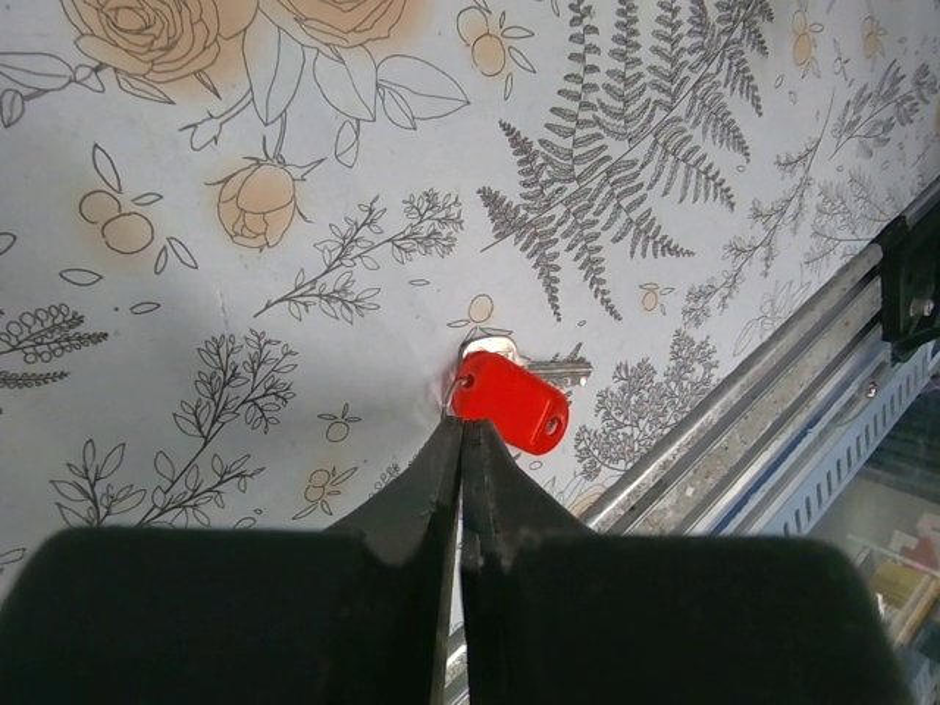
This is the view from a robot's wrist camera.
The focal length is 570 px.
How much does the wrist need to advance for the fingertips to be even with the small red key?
1.5 cm forward.
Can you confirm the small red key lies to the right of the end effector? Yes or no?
Yes
